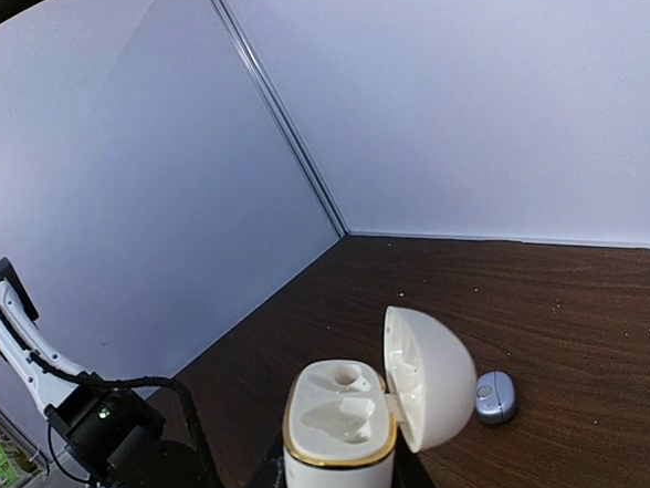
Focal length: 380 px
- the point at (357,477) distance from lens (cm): 6.1
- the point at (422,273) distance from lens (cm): 67.1
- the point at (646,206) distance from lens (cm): 40.1
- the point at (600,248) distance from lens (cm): 46.8
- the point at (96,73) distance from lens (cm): 69.1
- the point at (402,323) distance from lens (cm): 9.3
